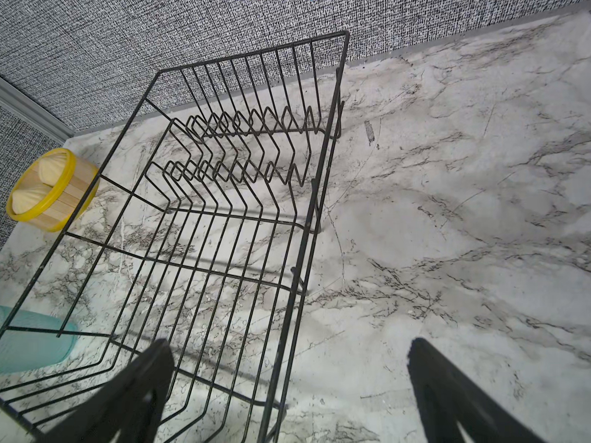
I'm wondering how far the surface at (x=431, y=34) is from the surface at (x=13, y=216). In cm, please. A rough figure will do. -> 84 cm.
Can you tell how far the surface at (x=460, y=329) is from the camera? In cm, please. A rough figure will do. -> 25 cm.
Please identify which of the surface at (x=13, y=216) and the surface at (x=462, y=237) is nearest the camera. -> The surface at (x=462, y=237).
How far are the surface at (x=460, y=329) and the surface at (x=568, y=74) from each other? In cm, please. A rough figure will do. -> 33 cm.
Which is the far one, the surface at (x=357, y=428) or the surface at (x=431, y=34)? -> The surface at (x=431, y=34).
